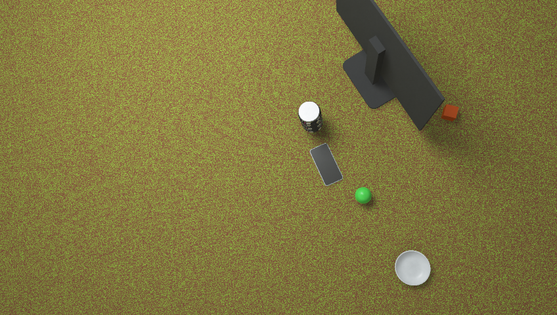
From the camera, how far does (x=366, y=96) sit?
4.794ft

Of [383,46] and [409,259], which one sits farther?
[409,259]

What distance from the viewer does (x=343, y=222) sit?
4.615ft

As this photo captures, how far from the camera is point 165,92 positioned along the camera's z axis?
1609mm

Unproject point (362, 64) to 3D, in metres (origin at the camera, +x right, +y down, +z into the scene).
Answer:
(0.312, -0.346, 1.484)

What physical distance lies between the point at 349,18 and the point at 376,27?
0.226 metres

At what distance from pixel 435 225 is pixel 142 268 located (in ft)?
3.521

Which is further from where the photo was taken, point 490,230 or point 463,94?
point 463,94

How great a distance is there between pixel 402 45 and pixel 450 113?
428 mm

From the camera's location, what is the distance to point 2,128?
170.7 centimetres

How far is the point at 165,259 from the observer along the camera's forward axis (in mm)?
1489

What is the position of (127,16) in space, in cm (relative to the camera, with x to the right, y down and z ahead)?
(-64.6, -60.1, 170.1)

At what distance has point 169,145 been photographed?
1566 millimetres

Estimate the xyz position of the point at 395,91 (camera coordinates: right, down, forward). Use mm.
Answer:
(395, -223, 1344)

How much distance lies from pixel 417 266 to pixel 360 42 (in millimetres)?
797

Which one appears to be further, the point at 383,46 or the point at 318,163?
the point at 318,163

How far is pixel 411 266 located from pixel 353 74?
710mm

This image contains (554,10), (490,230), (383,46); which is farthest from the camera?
(554,10)

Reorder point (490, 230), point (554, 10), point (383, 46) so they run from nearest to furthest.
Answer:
point (383, 46)
point (490, 230)
point (554, 10)

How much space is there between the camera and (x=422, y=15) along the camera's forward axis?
1.489 metres

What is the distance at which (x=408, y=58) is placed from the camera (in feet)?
3.523

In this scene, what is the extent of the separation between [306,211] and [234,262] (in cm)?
32.0

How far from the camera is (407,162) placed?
140.6 cm
